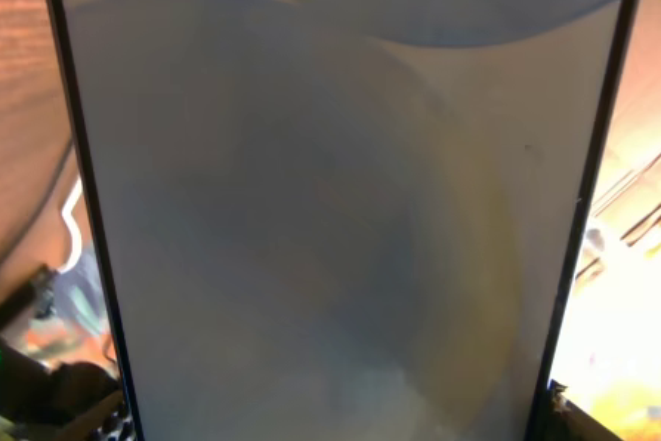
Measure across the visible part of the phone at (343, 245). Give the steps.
True span ≈ 7.5 cm
Opposite edges: (96, 245), (578, 245)
Apparent span = 578 - 96 = 482 px
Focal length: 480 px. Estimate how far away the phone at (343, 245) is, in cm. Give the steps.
Distance from the camera = focal length * true span / apparent span = 480 * 7.5 / 482 = 7.5 cm
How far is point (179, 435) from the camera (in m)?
0.089
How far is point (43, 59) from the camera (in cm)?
32.6
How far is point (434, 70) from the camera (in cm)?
6.5
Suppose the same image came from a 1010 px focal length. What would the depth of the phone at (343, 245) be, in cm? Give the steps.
Distance from the camera = focal length * true span / apparent span = 1010 * 7.5 / 482 = 15.7 cm
